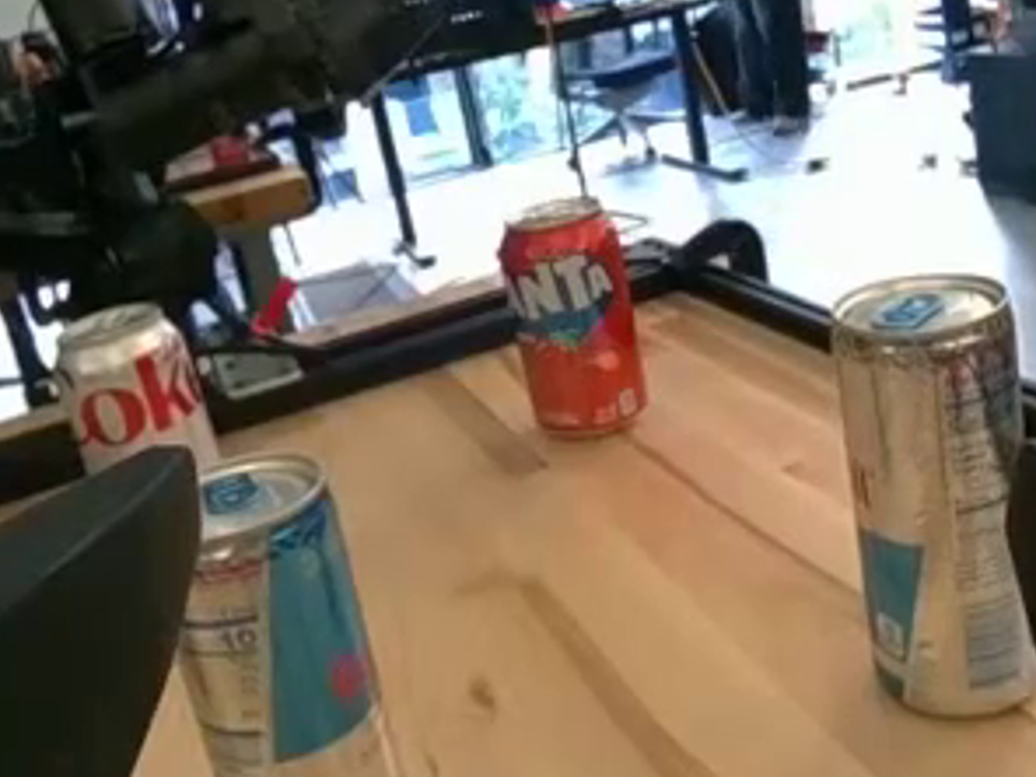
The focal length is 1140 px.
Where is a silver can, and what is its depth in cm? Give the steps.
Pixel: (936, 547)
Edges: (917, 274), (957, 714)
Size in pixels = √((957 - 917)² + (714 - 274)²) = 442 px
True size ≈ 14.0 cm
Depth = focal length × true size / size in pixels = 1140 × 14.0 / 442 = 36.1 cm
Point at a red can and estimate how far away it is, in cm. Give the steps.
Pixel: (575, 320)
Edges: (549, 199), (600, 435)
Size in pixels = √((600 - 549)² + (435 - 199)²) = 241 px
True size ≈ 13.1 cm
Depth = focal length × true size / size in pixels = 1140 × 13.1 / 241 = 62.0 cm
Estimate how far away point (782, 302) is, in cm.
74.0
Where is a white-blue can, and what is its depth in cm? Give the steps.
Pixel: (292, 705)
Edges: (197, 722), (374, 677)
Size in pixels = √((374 - 197)² + (722 - 677)²) = 183 px
True size ≈ 4.8 cm
Depth = focal length × true size / size in pixels = 1140 × 4.8 / 183 = 29.9 cm
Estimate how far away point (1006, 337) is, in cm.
33.1
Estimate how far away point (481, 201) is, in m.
3.910
